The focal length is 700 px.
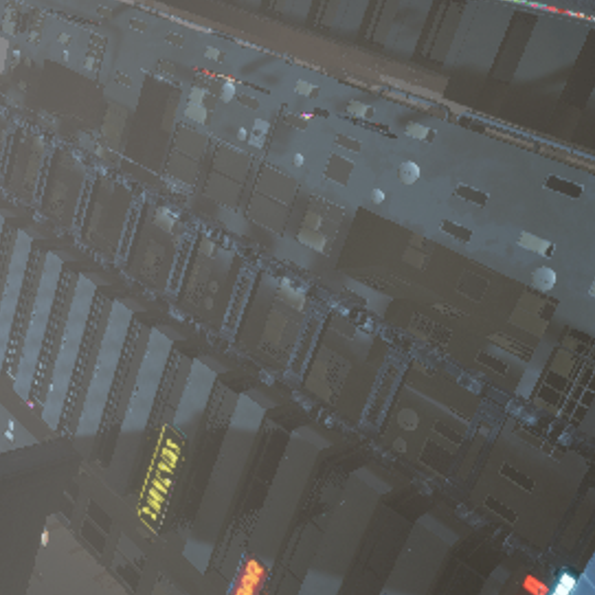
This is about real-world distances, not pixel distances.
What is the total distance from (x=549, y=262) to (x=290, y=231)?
37.8 feet

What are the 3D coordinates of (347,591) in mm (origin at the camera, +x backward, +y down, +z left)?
(-28706, 11657, -1919)

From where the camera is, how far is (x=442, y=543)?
25.8 metres

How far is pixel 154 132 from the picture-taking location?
128 ft

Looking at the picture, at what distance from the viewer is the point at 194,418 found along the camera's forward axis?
32.4 metres

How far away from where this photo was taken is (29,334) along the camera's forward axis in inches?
1551

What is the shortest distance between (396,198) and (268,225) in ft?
22.2

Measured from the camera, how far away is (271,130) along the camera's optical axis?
32288 millimetres

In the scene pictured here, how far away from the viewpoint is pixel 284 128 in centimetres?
3201

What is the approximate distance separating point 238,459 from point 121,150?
60.4 ft

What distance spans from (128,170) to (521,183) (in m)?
22.2

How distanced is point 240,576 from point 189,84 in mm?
23616

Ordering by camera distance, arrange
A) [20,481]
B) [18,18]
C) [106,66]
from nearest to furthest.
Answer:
[20,481]
[106,66]
[18,18]

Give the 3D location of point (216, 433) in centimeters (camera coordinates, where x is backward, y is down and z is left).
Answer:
(-3218, 614, 379)

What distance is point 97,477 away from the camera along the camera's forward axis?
40611 mm

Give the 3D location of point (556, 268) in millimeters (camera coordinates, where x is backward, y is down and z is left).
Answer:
(-25749, -1090, -9223)

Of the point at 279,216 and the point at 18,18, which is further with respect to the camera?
the point at 18,18

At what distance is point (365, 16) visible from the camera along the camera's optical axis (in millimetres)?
31069

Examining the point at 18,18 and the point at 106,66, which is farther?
the point at 18,18

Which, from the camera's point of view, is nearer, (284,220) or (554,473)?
(554,473)

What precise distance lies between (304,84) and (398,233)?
843 cm

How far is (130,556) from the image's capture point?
125ft

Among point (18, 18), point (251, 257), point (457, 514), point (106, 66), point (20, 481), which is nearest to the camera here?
point (457, 514)
